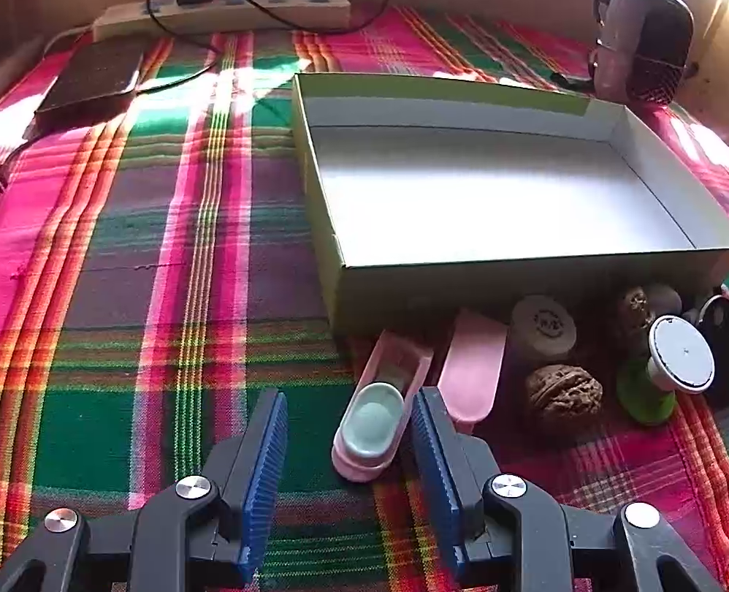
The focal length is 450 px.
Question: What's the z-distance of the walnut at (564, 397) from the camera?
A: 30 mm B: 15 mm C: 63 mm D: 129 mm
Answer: D: 129 mm

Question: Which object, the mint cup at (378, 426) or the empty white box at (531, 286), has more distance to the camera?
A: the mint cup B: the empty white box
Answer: B: the empty white box

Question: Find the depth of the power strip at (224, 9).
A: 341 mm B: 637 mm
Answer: A: 341 mm

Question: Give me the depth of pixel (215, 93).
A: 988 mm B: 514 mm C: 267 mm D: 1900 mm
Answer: C: 267 mm

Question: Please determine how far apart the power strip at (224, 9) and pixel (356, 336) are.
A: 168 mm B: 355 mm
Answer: B: 355 mm

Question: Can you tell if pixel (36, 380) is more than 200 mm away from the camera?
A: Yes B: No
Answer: B: No

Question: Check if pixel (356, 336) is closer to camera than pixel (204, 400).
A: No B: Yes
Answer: A: No

